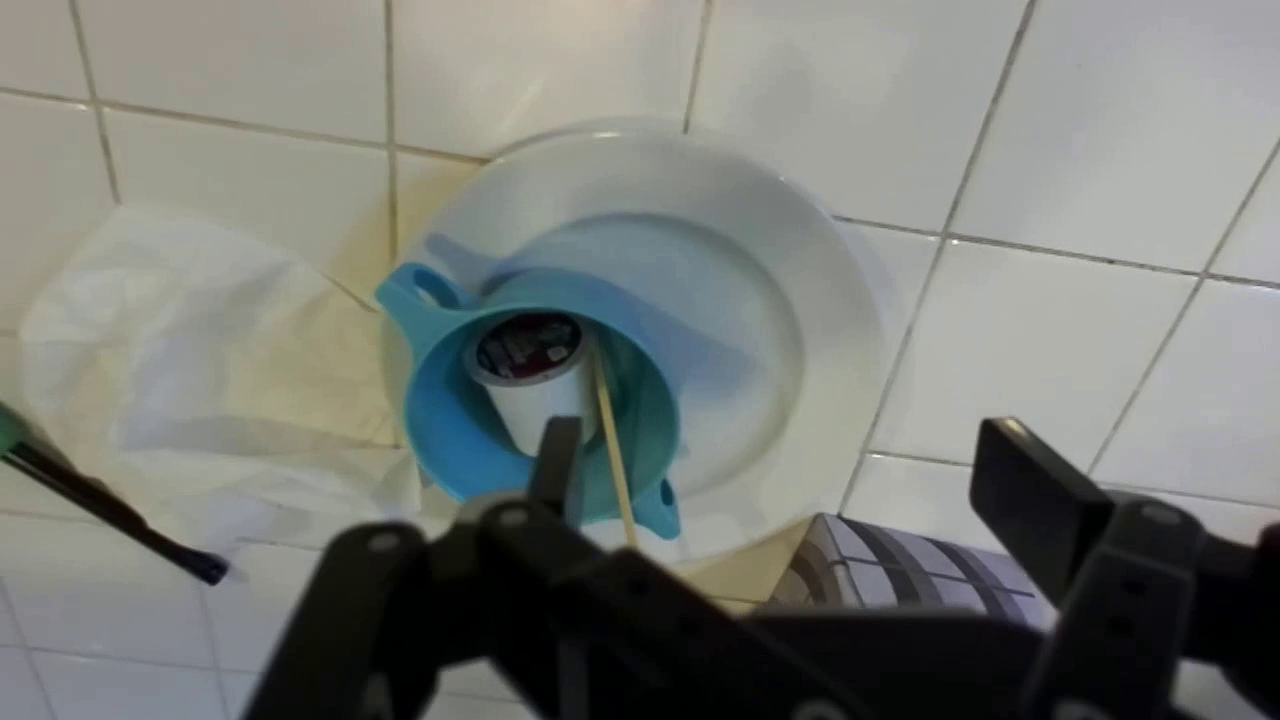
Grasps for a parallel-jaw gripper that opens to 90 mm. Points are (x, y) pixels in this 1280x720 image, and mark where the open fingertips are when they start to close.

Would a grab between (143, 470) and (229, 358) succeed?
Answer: Yes

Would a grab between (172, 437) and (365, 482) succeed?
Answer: No

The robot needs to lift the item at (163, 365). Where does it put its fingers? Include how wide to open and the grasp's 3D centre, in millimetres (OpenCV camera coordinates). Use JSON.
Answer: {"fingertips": [[216, 381], [317, 530]], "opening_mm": 87, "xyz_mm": [-171, 45, 336]}

